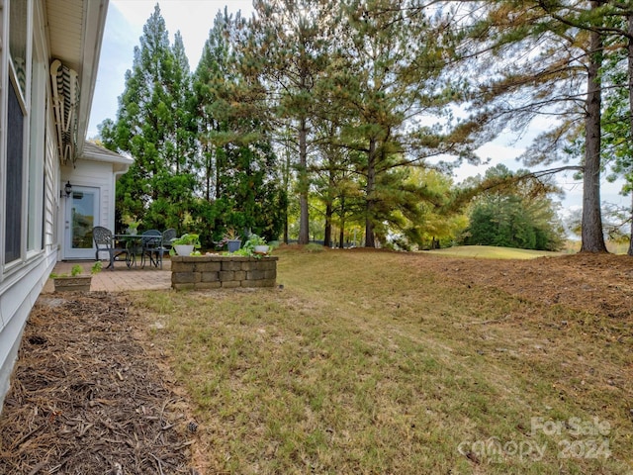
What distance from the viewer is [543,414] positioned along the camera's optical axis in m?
2.64

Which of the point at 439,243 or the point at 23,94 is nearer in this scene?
the point at 23,94

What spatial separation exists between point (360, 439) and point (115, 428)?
4.63ft

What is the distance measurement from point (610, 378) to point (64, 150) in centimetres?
917

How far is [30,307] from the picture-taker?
2.43 metres

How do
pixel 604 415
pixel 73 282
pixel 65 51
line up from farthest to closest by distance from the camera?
pixel 73 282 → pixel 65 51 → pixel 604 415

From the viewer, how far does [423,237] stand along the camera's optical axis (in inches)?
498

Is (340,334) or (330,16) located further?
(330,16)

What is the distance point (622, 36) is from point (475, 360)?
6841mm

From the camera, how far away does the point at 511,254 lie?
15.5 metres

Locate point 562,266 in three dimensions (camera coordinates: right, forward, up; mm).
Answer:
(4335, 5867, -515)

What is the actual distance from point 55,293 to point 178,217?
810 centimetres

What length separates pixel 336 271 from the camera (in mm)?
7918

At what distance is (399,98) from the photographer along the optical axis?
1012cm

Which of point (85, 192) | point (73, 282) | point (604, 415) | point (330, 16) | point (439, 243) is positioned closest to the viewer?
point (604, 415)

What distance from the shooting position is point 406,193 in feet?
34.6

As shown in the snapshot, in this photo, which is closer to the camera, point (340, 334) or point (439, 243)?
point (340, 334)

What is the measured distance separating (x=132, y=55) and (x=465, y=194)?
1213 cm

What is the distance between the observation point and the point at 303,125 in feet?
39.2

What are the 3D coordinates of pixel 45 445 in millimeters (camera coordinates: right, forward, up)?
(-1274, 1566, -980)

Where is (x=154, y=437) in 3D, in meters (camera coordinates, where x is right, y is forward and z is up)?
(-0.88, 1.81, -1.09)

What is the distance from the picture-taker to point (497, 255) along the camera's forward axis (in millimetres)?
14156

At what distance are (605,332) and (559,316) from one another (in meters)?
0.52
